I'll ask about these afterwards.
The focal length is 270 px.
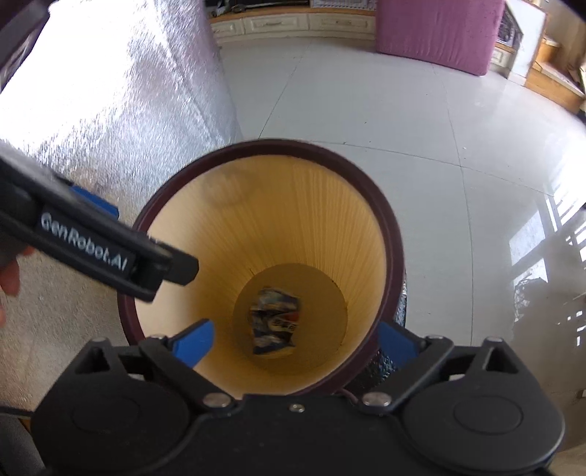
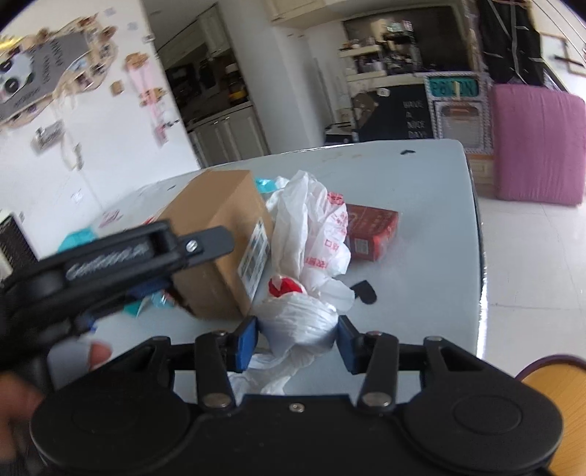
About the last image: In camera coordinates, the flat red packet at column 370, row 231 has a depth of 0.213 m.
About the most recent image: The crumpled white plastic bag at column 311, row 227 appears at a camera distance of 0.152 m.
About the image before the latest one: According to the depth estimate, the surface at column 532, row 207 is 0.770 m from the camera.
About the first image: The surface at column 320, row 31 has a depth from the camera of 1.374 m.
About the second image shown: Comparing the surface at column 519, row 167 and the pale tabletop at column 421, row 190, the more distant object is the surface at column 519, row 167.
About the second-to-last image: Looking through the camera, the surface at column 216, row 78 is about 0.421 m away.
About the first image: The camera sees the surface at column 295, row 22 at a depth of 1.340 m.
